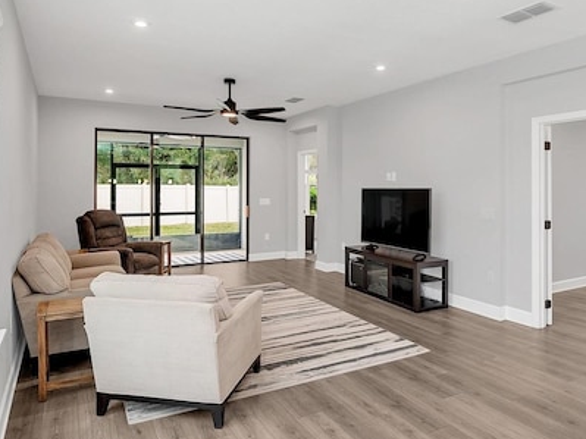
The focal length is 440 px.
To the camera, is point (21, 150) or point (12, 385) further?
point (21, 150)

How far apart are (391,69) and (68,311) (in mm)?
4044

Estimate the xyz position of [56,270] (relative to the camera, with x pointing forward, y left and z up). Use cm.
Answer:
(334, 174, -37)

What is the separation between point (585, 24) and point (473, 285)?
9.52 feet

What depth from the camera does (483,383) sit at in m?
3.24

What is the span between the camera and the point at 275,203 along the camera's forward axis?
8.71 metres

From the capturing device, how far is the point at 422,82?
5.56 metres

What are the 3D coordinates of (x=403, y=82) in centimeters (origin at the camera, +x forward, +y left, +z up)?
(561, -146, 181)

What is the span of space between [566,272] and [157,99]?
6448mm

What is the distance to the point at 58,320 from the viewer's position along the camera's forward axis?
10.9 ft

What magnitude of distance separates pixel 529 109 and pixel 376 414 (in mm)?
3429

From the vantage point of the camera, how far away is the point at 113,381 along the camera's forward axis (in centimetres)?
277

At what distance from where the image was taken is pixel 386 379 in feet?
10.9

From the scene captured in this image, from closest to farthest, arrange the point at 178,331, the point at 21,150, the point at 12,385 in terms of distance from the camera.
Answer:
the point at 178,331 → the point at 12,385 → the point at 21,150

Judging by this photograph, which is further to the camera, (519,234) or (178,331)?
(519,234)

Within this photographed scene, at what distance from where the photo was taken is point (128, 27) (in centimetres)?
366

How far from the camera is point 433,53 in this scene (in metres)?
4.35

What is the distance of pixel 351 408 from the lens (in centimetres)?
291

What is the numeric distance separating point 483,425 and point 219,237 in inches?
250

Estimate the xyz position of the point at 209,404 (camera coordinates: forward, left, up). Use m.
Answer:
(2.68, 0.48, -1.07)

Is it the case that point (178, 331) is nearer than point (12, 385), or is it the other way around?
point (178, 331)

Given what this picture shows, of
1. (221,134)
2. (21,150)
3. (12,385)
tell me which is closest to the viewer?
(12,385)

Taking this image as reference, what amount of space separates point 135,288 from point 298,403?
130 cm
